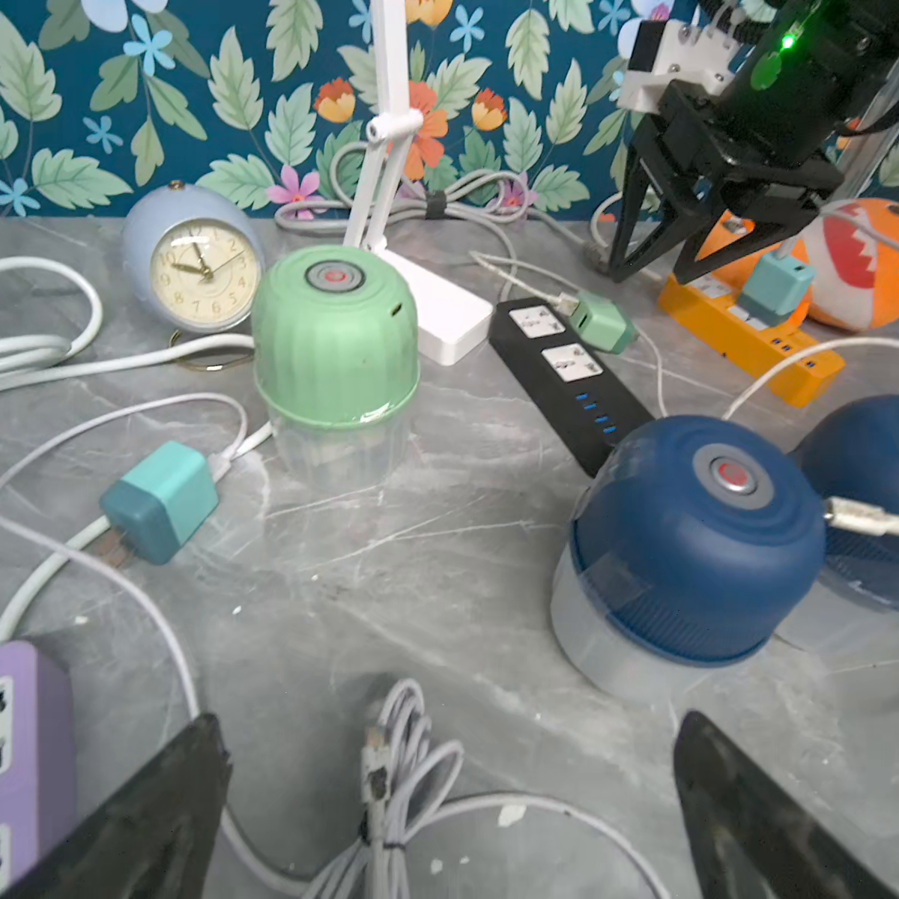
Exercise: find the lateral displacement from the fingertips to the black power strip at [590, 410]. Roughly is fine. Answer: right: 3 inches
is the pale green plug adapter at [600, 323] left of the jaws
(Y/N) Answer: N
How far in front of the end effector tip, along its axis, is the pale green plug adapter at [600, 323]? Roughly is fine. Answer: 13 inches
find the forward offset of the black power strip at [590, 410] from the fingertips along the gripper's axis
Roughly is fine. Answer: 10 inches
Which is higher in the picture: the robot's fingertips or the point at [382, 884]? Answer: the robot's fingertips
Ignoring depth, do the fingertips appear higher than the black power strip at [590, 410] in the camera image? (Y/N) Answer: N
